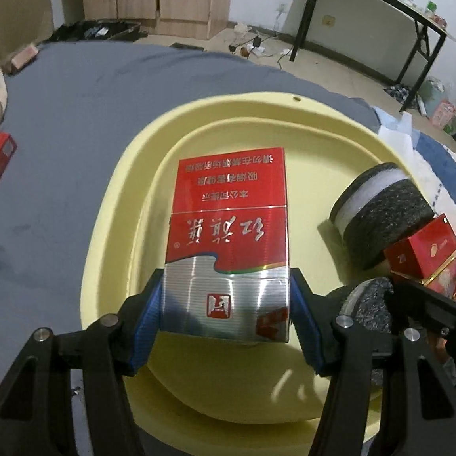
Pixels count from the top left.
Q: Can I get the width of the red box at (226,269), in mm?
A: 53 mm
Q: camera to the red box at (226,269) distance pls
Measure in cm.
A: Estimated at 9.9 cm.
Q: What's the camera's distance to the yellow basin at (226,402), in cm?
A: I'd estimate 11.3 cm.
